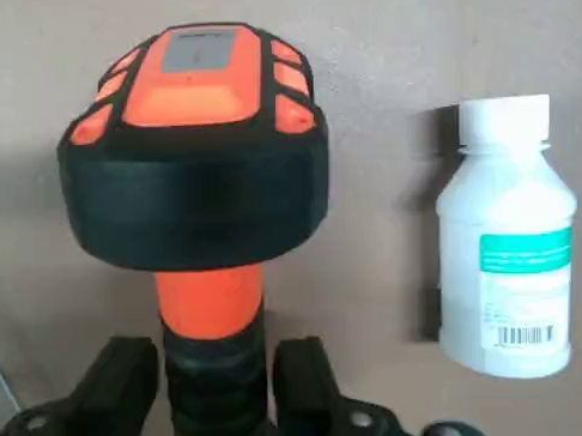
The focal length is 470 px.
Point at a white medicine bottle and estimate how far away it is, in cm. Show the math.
Position in the image: (504, 255)
Endpoints: (507, 97), (507, 376)
Apparent size = 376 − 97 = 279 px
Physical size ≈ 9.9 cm
Distance from the camera = focal length × physical size ÷ apparent size = 470 × 9.9 ÷ 279 = 16.7 cm
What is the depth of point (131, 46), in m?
0.182
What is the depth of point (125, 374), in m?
0.118
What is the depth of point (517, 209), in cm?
15.6
